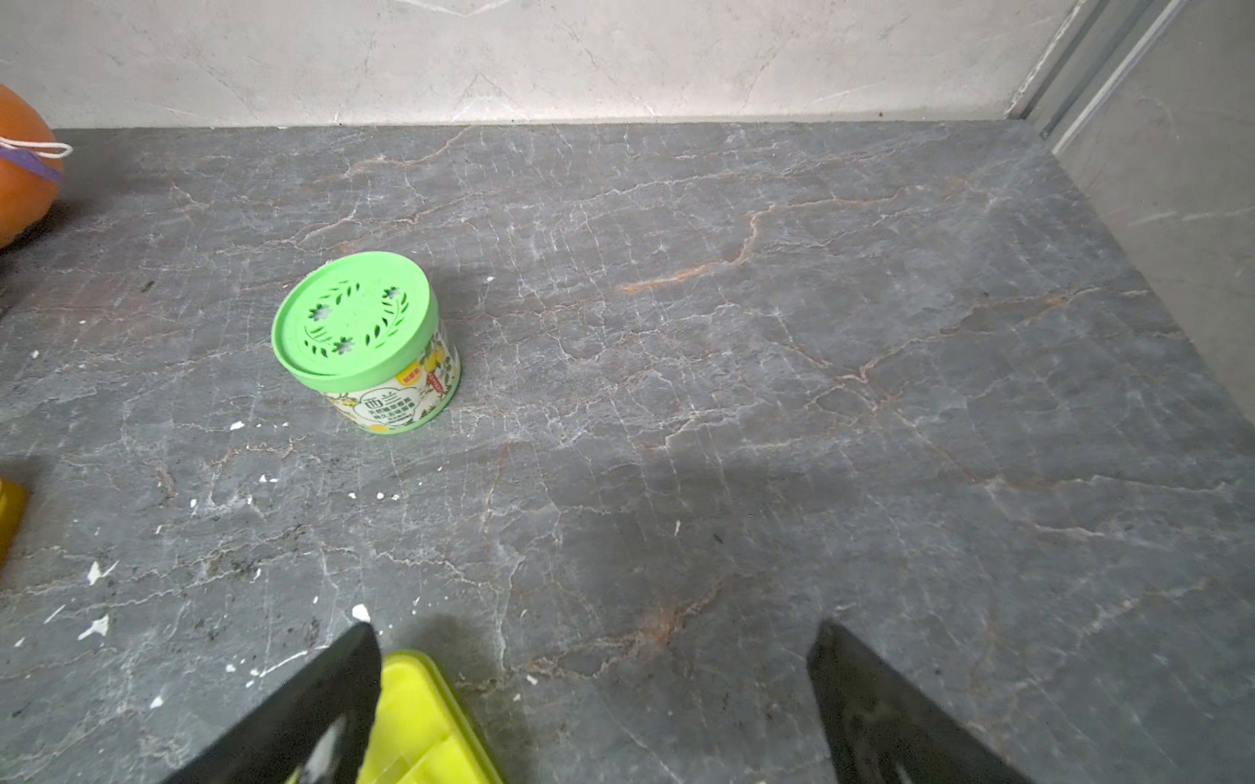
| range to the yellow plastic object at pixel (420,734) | 147 millimetres |
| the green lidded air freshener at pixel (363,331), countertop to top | 52 millimetres |
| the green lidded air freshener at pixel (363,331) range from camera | 192 millimetres |
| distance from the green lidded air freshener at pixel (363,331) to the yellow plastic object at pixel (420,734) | 146 millimetres |
